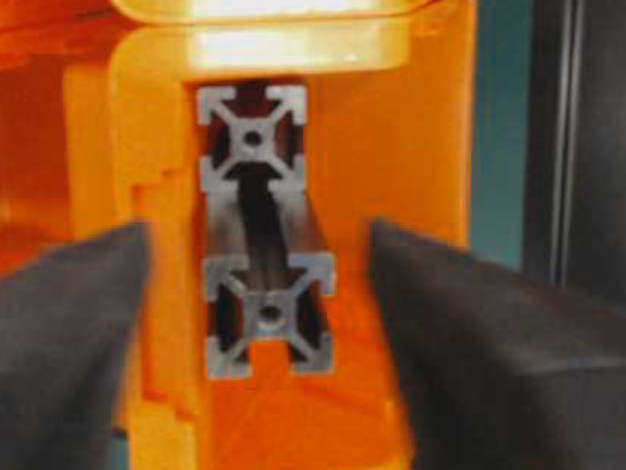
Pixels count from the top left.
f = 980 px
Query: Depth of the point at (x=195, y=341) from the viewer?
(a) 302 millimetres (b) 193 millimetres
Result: b
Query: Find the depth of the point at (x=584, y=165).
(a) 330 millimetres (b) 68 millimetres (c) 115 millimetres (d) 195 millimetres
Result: a
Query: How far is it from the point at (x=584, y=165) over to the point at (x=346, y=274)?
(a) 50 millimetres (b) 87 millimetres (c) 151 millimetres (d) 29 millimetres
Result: b
